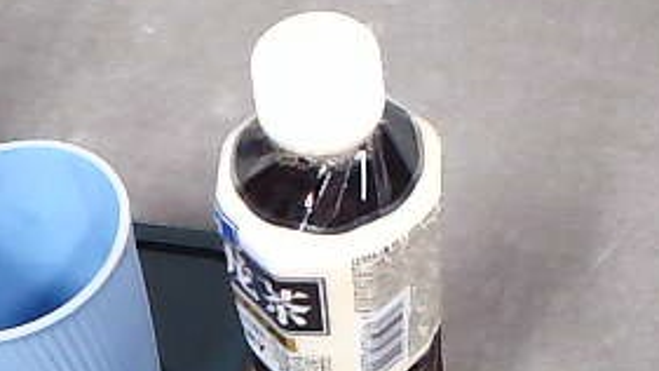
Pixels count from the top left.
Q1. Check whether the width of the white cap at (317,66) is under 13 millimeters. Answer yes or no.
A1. No.

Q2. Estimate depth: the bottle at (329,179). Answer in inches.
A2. Around 10.1 inches.

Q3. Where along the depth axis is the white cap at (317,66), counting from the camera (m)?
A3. Around 0.248 meters.

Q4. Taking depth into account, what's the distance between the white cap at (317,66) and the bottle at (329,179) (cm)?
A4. Around 2.8 centimeters.

